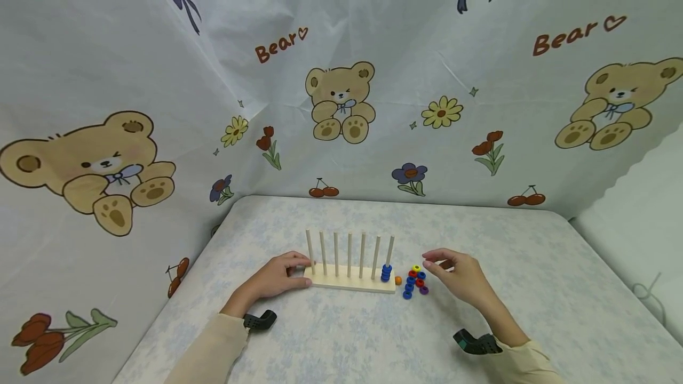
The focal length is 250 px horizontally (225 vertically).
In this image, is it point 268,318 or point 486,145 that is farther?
point 486,145

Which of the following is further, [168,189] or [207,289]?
[207,289]

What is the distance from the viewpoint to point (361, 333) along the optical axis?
0.484m

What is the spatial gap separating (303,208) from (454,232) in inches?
17.74

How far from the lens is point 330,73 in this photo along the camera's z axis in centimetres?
54.2

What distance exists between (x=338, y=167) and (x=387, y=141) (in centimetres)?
16.5

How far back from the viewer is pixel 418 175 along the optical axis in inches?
28.41

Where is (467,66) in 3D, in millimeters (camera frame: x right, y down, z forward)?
(262, -283, 509)

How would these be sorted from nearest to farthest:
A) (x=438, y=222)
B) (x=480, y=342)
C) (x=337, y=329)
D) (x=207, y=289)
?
(x=480, y=342) < (x=337, y=329) < (x=207, y=289) < (x=438, y=222)

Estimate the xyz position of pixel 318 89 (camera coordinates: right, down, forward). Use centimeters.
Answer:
(-4.7, -25.8, 57.0)

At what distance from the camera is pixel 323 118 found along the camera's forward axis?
629 millimetres

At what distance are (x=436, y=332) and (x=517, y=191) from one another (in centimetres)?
52.4

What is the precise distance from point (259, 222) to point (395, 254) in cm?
40.4

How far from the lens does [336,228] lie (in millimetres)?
720

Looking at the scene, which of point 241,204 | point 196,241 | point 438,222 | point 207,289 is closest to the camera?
point 207,289

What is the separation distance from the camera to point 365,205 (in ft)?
2.588

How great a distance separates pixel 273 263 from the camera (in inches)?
22.00

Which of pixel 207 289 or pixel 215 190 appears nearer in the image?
pixel 207 289

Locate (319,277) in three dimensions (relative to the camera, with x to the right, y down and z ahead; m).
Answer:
(-0.043, 0.217, 0.572)

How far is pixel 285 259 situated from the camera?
57.3cm

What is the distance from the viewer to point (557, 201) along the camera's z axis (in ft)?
2.428

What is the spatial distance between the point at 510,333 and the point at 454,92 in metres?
0.504

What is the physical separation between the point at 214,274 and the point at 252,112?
17.57 inches
